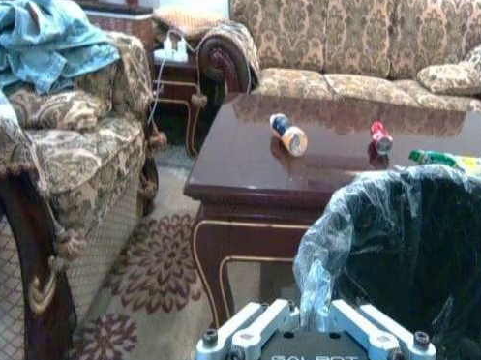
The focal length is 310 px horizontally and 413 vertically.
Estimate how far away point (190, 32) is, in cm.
215.2
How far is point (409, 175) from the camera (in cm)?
25.3
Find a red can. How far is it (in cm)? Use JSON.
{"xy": [379, 135], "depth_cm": 109.4}
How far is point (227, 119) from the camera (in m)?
1.260
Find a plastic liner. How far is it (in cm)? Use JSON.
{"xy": [457, 256], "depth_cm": 25.7}
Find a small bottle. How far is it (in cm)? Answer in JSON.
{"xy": [291, 135], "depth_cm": 101.1}
